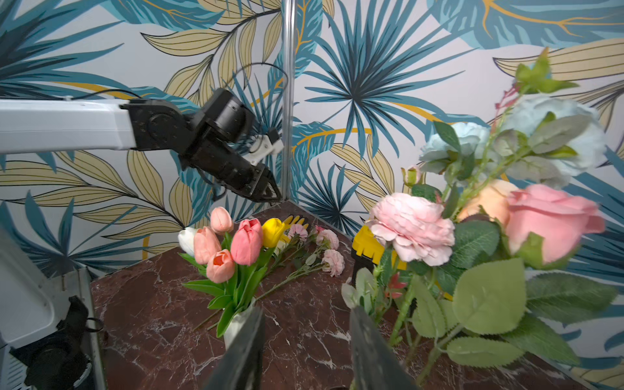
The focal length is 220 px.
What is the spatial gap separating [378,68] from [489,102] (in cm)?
29.6

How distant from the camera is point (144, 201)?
2.234ft

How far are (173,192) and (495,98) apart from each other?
36.48 inches

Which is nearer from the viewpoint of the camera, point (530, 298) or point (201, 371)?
point (530, 298)

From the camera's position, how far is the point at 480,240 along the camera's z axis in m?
0.20

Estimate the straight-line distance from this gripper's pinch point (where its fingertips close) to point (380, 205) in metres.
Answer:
0.14

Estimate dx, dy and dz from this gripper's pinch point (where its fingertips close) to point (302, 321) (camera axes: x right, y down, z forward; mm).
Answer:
(-11, 250, 449)

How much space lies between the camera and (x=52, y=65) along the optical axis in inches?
18.30

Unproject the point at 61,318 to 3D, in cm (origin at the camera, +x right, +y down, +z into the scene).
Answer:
(-39.5, 19.0, 35.2)

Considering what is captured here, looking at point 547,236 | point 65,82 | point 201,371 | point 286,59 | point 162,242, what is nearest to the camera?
point 547,236

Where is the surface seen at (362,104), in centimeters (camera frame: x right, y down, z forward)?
(18.2, -26.7, 71.5)

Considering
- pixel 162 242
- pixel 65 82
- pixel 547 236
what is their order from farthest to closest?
pixel 162 242 → pixel 65 82 → pixel 547 236

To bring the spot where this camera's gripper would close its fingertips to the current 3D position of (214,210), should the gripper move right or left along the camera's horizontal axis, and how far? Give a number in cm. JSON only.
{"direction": "left", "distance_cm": 15.0}

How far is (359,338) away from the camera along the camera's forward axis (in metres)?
0.08

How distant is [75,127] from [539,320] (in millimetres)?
505

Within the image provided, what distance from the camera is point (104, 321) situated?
509 millimetres

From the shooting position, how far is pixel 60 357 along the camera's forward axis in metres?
0.36

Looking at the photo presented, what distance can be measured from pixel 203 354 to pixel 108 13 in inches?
28.89

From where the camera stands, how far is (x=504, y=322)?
166 mm

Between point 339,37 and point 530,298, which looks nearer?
point 530,298

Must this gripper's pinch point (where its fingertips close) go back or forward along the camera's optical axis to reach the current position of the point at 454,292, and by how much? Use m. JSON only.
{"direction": "forward", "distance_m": 0.104}

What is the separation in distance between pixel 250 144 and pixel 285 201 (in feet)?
2.00

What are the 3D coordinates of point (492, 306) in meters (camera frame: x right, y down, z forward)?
(0.148, 0.085, 0.174)

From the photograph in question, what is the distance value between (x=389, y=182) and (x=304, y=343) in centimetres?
49.5

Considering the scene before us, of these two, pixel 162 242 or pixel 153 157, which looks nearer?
pixel 153 157

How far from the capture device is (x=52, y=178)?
52.4 centimetres

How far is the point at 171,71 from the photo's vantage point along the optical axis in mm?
613
